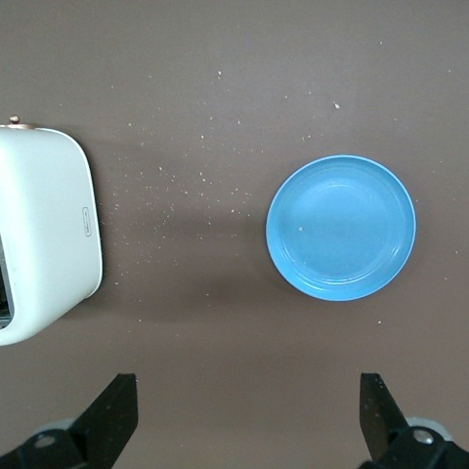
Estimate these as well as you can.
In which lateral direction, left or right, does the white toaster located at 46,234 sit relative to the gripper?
Left
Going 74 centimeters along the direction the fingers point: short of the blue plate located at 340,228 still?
No
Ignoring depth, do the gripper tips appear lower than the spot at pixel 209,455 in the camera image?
No
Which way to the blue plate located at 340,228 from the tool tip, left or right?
Right
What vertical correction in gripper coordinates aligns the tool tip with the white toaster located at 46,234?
Up by 46 millimeters
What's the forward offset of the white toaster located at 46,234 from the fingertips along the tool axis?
Roughly 232 millimeters
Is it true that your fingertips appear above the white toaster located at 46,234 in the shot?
No
